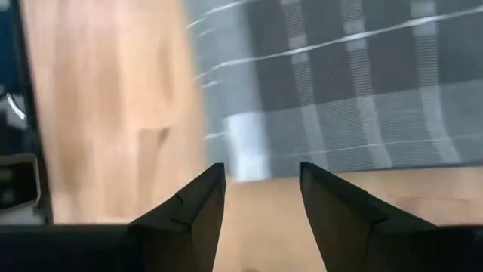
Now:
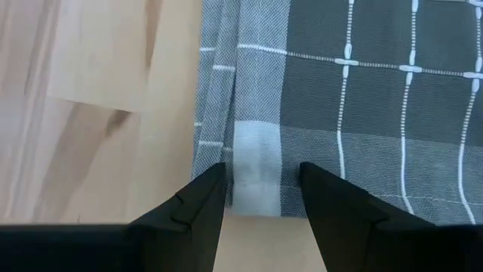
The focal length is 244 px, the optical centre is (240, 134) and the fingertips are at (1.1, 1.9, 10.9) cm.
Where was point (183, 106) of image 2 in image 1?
[196, 115]
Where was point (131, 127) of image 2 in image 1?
[171, 137]
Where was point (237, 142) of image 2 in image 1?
[231, 133]
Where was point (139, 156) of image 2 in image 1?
[179, 157]
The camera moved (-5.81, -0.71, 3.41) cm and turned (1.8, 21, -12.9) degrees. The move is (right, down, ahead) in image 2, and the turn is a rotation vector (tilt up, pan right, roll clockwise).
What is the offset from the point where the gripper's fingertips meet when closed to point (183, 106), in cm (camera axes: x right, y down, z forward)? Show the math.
In image 1: (196, 115)
Lens distortion: small
Corrected for the turn = (196, 115) rotated by (-1.8, -21, 12.9) degrees = (99, 99)
Shift in x = 99 - 183 = -84 px
Pixels from centre = 99 - 240 = -141 px
Depth = (focal length × move right - pixels from centre × move ahead) / shift = (244 × (-5.81) - (-141) × 3.41) / (-84) = (-1417.64 - (-480.81)) / (-84) = -936.83 / (-84) = 11.2 cm
Right of the camera = (x - centre x) × depth / focal length = (183 - 240) × 11.2 / 244 = -2.6 cm
Down from the camera = (y - centre y) × depth / focal length = (106 - 134) × 11.2 / 244 = -1.3 cm
Offset = (right, down, depth) - fingertips = (-2.6, -1.3, 11.2) - (1.1, 1.9, 10.9) = (-3.7, -3.2, 0.3) cm
Would closing now pinch that exact spot? no
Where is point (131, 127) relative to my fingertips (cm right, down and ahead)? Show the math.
In image 1: (171, 137)
Lens distortion: small
Corrected for the turn = (171, 137) rotated by (-1.8, -21, 12.9) degrees = (59, 116)
Shift in x = 59 - 131 = -72 px
Pixels from centre = 59 - 240 = -181 px
Depth = (focal length × move right - pixels from centre × move ahead) / shift = (244 × (-5.81) - (-181) × 3.41) / (-72) = (-1417.64 - (-617.21)) / (-72) = -800.43 / (-72) = 11.1 cm
Right of the camera = (x - centre x) × depth / focal length = (131 - 240) × 11.1 / 244 = -5.0 cm
Down from the camera = (y - centre y) × depth / focal length = (127 - 134) × 11.1 / 244 = -0.3 cm
Offset = (right, down, depth) - fingertips = (-5.0, -0.3, 11.1) - (1.1, 1.9, 10.9) = (-6.1, -2.2, 0.2) cm
Would closing now pinch that exact spot? no
